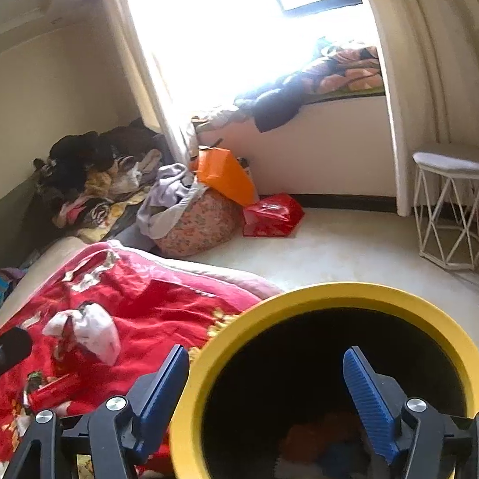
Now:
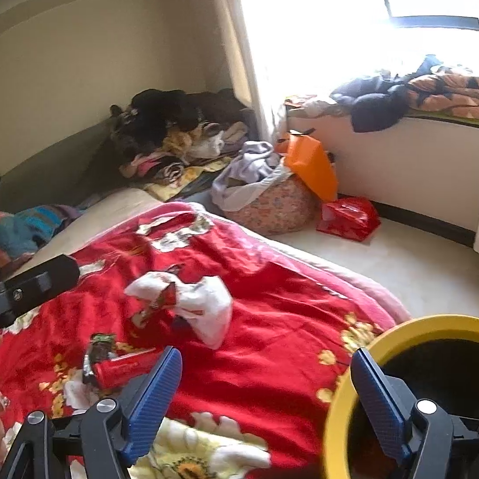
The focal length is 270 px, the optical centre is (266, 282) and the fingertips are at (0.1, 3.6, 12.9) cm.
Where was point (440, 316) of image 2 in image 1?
[294, 291]
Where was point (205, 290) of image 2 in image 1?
[86, 316]
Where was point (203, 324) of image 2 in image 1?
[91, 345]
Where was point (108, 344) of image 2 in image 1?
[38, 378]
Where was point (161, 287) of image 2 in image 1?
[64, 322]
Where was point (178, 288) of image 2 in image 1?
[74, 320]
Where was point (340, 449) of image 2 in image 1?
[186, 439]
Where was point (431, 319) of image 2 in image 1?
[282, 297]
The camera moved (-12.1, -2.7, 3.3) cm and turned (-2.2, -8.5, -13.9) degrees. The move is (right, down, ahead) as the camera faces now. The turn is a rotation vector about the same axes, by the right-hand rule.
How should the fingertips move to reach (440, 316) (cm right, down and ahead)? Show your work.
In image 1: (294, 291)
Lens distortion: too large to triangulate
Estimated depth ≈ 25.2 cm
Right of the camera ≈ 19.3 cm
Down from the camera ≈ 3.8 cm
From the fingertips = (right, down, depth) - fingertips = (19.3, 3.8, 25.2) - (0.1, 3.6, 12.9) = (19.2, 0.2, 12.3) cm
Between the fingers? no
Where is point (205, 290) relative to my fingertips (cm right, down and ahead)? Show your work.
In image 1: (86, 316)
Lens distortion: too large to triangulate
Estimated depth ≈ 28.7 cm
Right of the camera ≈ -6.7 cm
Down from the camera ≈ 0.8 cm
From the fingertips = (right, down, depth) - fingertips = (-6.7, 0.8, 28.7) - (0.1, 3.6, 12.9) = (-6.8, -2.8, 15.8) cm
Between the fingers? no
